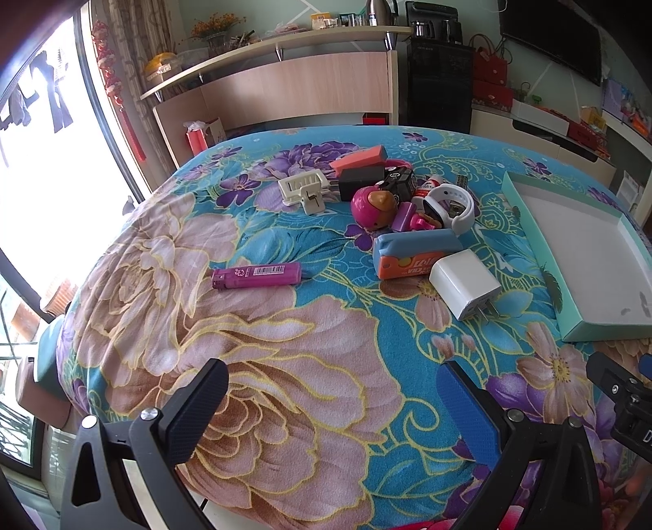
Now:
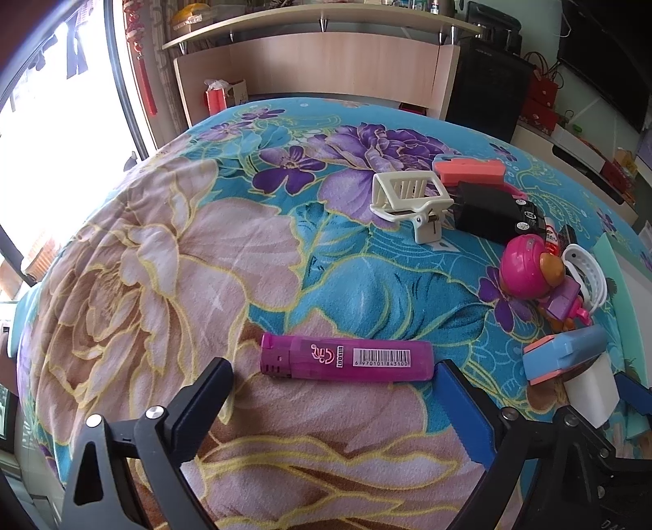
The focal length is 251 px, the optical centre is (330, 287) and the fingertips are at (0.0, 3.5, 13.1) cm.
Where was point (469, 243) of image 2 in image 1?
[347, 207]
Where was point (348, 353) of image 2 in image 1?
[251, 270]
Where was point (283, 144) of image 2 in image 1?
[236, 174]
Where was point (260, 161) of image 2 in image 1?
[220, 188]
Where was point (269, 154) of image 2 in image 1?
[226, 183]
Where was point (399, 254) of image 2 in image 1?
[293, 223]
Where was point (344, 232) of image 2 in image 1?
[263, 218]
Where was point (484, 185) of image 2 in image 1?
[364, 166]
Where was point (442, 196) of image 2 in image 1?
[319, 182]
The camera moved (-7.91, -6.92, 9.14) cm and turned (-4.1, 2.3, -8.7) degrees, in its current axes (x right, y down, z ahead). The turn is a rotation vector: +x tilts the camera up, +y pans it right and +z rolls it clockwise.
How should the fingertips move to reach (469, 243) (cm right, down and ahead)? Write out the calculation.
Same point in image 1: (347, 207)
Lens distortion: too large to triangulate
Depth ≈ 16.1 cm
Right of the camera ≈ 10.1 cm
Down from the camera ≈ -3.2 cm
From the fingertips = (right, down, depth) - fingertips = (10.1, -3.2, 16.1) - (0.0, 3.5, 13.1) = (10.1, -6.7, 3.0) cm
Is that point where the fingertips would close? no
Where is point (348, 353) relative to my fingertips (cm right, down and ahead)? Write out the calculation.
Same point in image 1: (251, 270)
Lens distortion: small
With the camera's turn undone = (251, 270) rotated by (4.1, -2.3, 8.7) degrees = (244, 239)
Disparity in y = 239 - 353 = -114 px
Pixels from centre = 239 - 287 = -48 px
Depth = (focal length * move down - pixels from centre * move ahead) / disparity = (251 * (-6.92) - (-48) * 9.14) / (-114) = (-1736.92 - (-438.72)) / (-114) = -1298.2 / (-114) = 11.4 cm
Right of the camera = (x - centre x) * depth / focal length = (348 - 330) * 11.4 / 251 = 0.8 cm
Down from the camera = (y - centre y) * depth / focal length = (353 - 287) * 11.4 / 251 = 3.0 cm
From the fingertips = (right, down, depth) - fingertips = (0.8, 3.0, 11.4) - (0.0, 3.5, 13.1) = (0.8, -0.5, -1.7) cm
Is that point where the fingertips would close? yes
